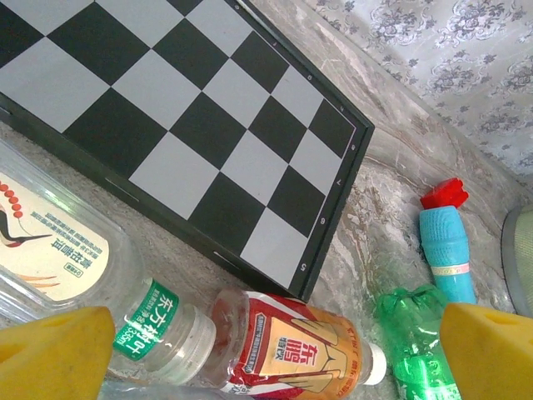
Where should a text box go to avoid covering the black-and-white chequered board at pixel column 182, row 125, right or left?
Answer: right
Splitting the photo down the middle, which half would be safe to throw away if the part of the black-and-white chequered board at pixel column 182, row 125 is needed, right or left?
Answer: right
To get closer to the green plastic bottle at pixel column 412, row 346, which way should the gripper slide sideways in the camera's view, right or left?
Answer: right
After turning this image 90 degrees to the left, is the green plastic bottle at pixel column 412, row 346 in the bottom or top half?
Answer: top
